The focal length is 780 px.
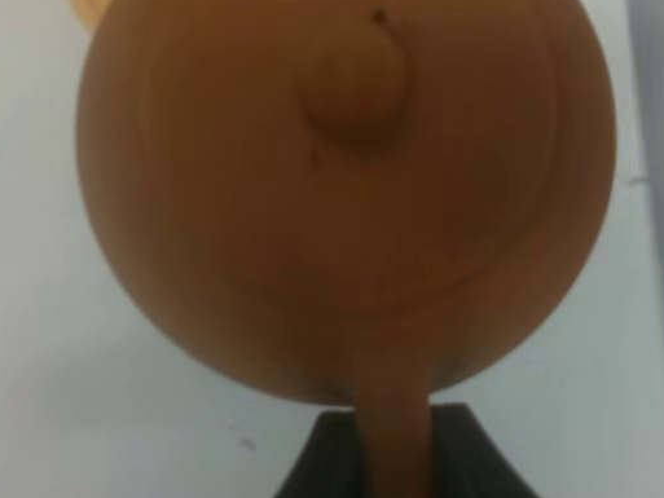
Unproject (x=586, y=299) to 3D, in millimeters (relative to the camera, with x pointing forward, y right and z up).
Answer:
(340, 112, -22)

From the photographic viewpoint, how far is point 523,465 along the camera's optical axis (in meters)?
0.331

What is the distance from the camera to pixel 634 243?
353mm

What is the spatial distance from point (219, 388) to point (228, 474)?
1.20 inches

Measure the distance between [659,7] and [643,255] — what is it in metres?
0.114

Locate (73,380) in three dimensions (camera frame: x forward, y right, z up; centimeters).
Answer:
(24.7, -8.0, -4.1)

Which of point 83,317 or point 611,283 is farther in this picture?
point 611,283

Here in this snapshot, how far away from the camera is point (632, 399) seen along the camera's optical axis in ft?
1.173

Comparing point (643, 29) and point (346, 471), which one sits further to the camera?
point (643, 29)

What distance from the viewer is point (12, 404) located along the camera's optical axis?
240mm

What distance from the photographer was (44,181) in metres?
0.239

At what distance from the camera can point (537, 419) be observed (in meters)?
0.332

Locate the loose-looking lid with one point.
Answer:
(357, 79)

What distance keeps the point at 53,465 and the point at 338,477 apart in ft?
0.589

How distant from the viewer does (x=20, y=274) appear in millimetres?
238

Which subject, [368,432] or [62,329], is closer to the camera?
[368,432]

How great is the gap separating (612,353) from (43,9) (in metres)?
0.268

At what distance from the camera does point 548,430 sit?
1.100 ft
